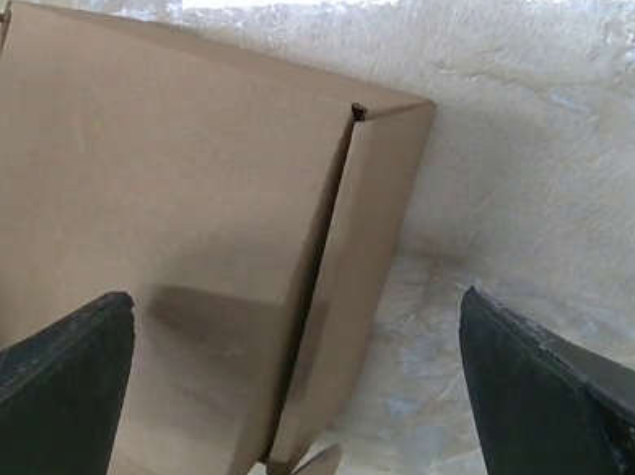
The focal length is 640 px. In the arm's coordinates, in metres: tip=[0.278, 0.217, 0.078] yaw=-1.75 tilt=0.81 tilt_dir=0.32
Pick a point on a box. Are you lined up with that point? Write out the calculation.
Box: pixel (227, 184)
Spot straight below the gripper: (293, 304)
Gap right in the picture: about -0.016 m
Gap up in the picture: about 0.028 m
Picture right, in the arm's axes = (cos(yaw), sin(yaw)) = (cos(-1.75), sin(-1.75)) = (-0.178, -0.984)
Picture up, in the arm's axes = (-sin(yaw), cos(yaw)) = (0.984, -0.178)
Move = gap right * picture right + gap up * picture up = -0.016 * (-0.178, -0.984) + 0.028 * (0.984, -0.178) = (0.030, 0.011) m
New position = tip + move = (0.278, 0.217) + (0.030, 0.011) = (0.308, 0.228) m
Distance to move = sqrt(0.030^2 + 0.011^2) = 0.032 m
Lined up (within 0.02 m)? 0.032 >= 0.02, so no
